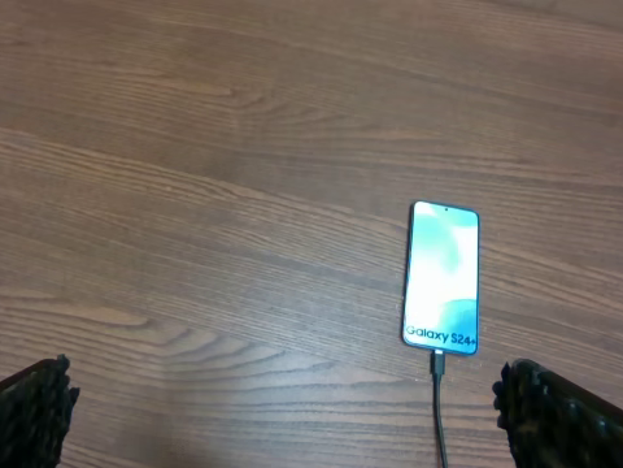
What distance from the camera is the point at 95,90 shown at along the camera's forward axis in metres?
0.47

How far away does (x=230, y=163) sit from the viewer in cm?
46.8

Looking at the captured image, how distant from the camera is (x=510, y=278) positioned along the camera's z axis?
0.47 m

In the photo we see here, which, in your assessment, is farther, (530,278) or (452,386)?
(530,278)

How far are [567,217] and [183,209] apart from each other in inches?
17.22

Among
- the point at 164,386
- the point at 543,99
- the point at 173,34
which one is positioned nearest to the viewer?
the point at 164,386

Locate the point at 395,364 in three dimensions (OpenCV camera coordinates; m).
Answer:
(0.081, 0.128, 0.422)

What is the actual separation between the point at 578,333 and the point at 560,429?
0.46 m

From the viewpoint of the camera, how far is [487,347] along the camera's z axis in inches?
17.47

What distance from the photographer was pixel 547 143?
54.7 centimetres

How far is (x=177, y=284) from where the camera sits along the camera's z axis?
41.3 centimetres

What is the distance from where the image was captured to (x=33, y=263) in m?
0.40

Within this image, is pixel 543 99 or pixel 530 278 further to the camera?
pixel 543 99

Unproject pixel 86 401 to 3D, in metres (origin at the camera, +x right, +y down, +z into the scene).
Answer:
(-0.206, 0.153, 0.365)

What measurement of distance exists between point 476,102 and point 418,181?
14.7 centimetres

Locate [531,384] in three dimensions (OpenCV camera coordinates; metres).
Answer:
(0.044, 0.030, 0.088)

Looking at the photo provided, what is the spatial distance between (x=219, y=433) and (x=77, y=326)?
0.17m

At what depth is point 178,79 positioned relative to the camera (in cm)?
49.6

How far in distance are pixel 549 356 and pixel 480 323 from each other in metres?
0.08

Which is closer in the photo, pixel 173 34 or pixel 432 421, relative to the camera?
pixel 432 421

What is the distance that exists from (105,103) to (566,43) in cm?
61.8

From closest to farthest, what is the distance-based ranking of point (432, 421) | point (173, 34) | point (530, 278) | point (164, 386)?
point (164, 386)
point (432, 421)
point (530, 278)
point (173, 34)

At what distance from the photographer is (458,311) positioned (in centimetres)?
44.3
